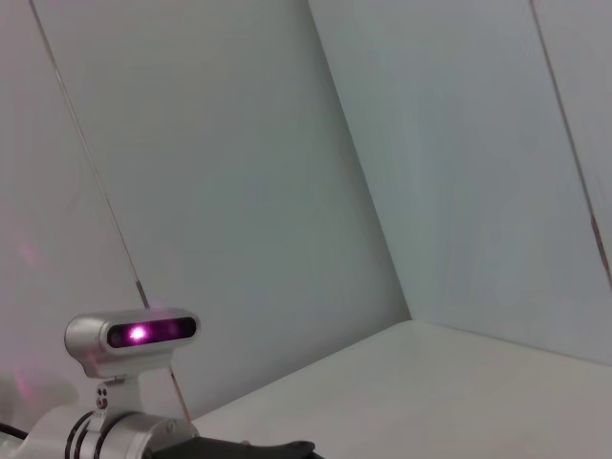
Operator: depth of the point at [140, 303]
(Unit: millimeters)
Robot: That's 776 mm.
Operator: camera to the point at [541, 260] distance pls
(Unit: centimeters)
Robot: Somewhere near 62.9 cm.
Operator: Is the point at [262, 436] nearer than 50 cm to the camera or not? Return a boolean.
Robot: False
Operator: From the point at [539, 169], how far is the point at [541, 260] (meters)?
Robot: Best guess: 0.103 m.
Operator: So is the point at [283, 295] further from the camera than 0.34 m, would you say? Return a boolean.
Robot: True
